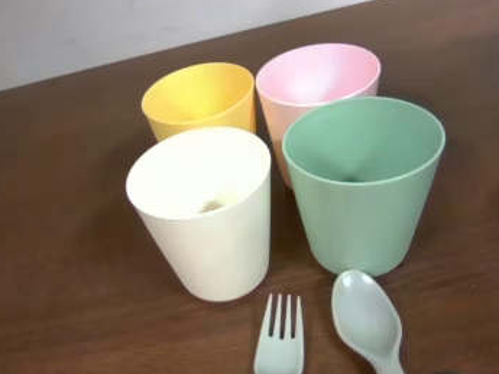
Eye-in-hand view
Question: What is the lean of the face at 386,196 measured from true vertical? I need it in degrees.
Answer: 8 deg.

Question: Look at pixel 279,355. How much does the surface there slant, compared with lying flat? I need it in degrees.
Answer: 2 deg.

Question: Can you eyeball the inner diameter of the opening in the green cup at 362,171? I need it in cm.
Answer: 7.1cm.

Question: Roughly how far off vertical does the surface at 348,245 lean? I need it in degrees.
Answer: 7 deg.

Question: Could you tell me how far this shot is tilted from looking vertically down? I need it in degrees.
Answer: 51 deg.

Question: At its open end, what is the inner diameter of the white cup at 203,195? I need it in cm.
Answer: 7.0cm.

